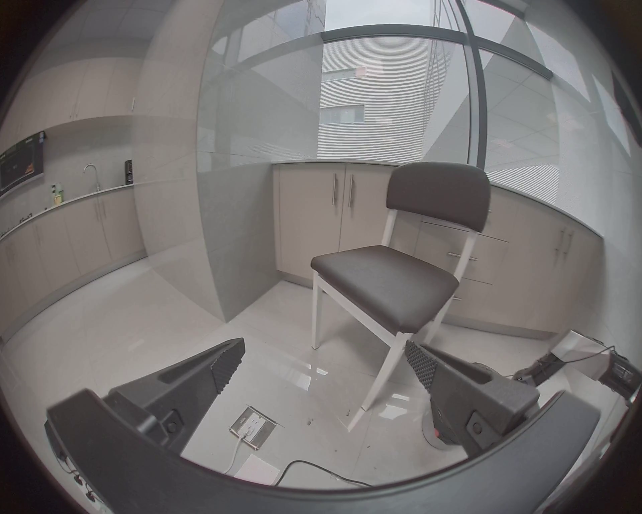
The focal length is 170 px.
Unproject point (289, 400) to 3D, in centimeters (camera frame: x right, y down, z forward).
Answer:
(-11.2, 50.9, 50.0)

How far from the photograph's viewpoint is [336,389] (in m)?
0.55

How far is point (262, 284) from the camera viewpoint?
1036 millimetres

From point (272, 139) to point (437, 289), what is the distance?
3.293 ft

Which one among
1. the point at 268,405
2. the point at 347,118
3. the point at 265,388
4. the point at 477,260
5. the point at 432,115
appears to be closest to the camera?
the point at 268,405

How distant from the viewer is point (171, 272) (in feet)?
3.03

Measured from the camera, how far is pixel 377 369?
2.084 feet

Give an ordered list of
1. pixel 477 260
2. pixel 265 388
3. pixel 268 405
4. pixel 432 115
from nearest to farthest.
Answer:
pixel 268 405, pixel 265 388, pixel 477 260, pixel 432 115

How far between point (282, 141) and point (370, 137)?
25.65 inches

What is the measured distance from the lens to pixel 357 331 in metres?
0.84

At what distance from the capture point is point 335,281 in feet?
1.50

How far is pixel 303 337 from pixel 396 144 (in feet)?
4.46

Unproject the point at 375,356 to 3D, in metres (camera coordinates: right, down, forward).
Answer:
(0.245, 0.446, 0.693)

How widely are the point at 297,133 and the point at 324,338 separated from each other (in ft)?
4.01

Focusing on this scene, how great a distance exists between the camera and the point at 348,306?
17.48 inches

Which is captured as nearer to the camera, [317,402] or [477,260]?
[317,402]

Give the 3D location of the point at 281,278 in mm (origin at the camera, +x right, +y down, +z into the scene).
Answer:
(-286, 150, 1218)

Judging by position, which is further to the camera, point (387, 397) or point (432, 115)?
point (432, 115)

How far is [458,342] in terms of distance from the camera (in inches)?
28.32

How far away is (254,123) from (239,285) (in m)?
0.81

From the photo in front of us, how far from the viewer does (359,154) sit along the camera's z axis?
1167 millimetres

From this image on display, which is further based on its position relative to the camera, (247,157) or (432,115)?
(432,115)

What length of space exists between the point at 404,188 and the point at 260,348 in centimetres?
90.6
